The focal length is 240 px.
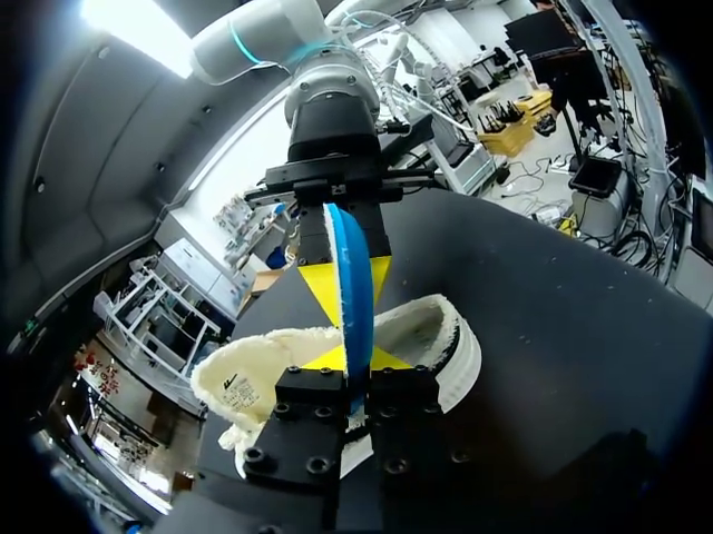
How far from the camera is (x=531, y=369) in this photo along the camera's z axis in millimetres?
109

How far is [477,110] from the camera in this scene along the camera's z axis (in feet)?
7.59

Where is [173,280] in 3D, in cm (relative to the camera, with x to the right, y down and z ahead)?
(-312.6, 33.9, 306.1)

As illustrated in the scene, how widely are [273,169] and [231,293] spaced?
4.44 meters

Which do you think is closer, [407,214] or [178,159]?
[407,214]

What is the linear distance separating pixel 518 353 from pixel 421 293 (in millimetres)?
126

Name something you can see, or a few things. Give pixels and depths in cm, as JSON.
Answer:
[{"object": "blue insole", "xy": [358, 278], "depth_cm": 7.3}]

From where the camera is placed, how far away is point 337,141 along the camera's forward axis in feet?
0.49

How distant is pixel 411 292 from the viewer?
0.25 metres

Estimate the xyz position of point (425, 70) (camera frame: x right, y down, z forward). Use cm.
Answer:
(44.8, -128.8, 115.8)

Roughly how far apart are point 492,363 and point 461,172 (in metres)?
1.64

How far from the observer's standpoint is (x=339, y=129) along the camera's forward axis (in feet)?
0.49

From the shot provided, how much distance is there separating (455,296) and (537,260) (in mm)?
84

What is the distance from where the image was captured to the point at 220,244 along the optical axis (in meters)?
4.42

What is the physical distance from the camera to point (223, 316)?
3424mm

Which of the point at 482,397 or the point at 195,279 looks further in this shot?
the point at 195,279

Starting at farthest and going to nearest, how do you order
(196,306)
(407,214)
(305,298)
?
1. (196,306)
2. (305,298)
3. (407,214)

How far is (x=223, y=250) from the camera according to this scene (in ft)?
14.34
